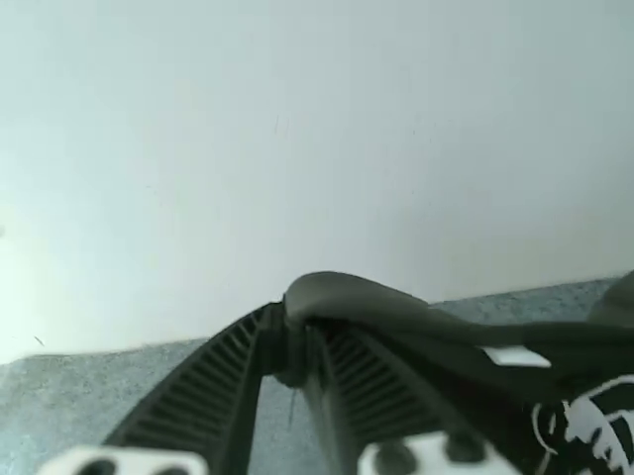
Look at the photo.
- lens-to-pixel (53, 25) distance (cm): 28.2
- pixel (206, 127) camera depth (cm): 32.6
- further back: pixel (153, 281) or pixel (193, 172): pixel (153, 281)
- pixel (166, 197) camera range (cm): 36.2
